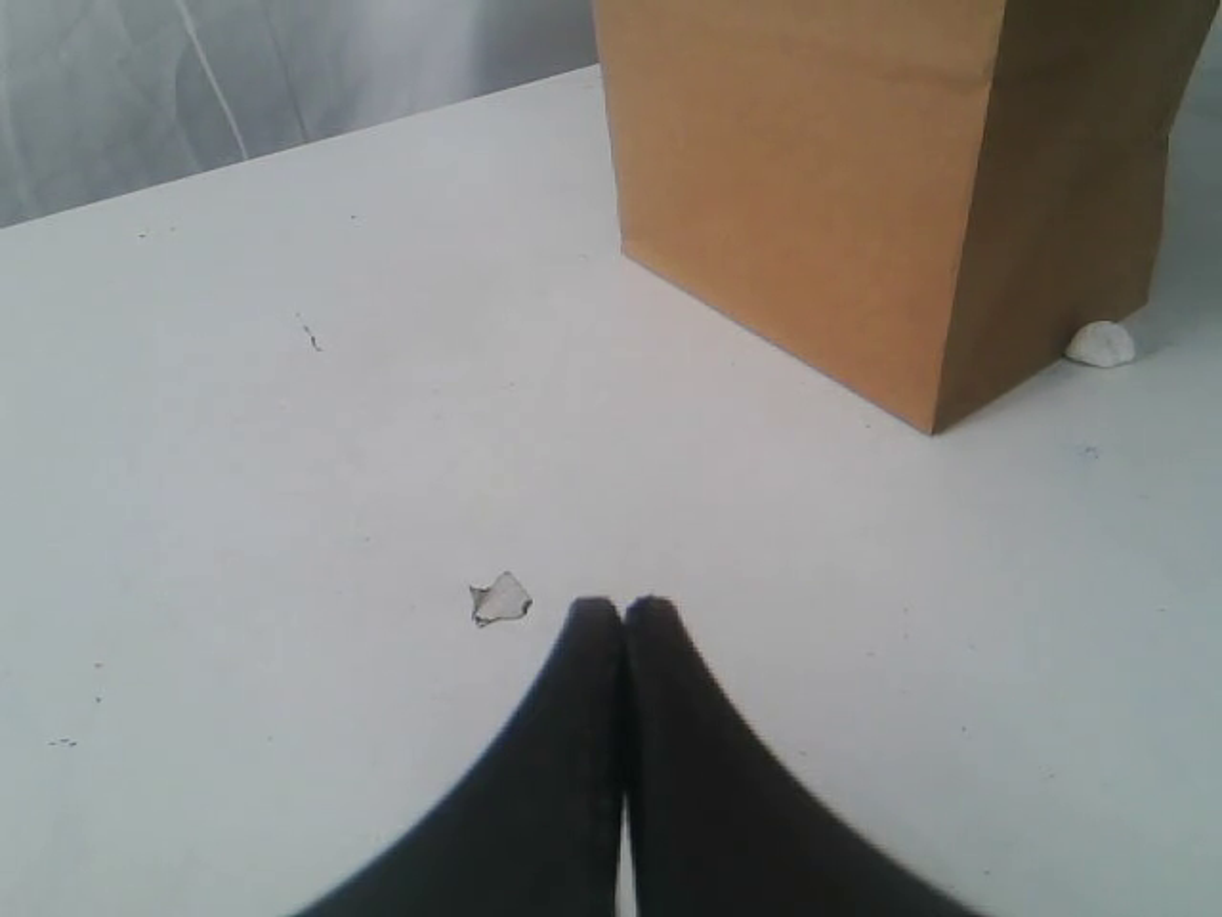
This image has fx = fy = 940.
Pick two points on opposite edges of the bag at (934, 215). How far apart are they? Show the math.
True size ≈ 23.5 cm
Endpoints: (621, 215), (1161, 215)
Size in pixels = 1161 − 621 = 540 px
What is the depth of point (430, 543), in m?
0.35
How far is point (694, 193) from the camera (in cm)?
41.3
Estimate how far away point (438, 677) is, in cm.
30.0
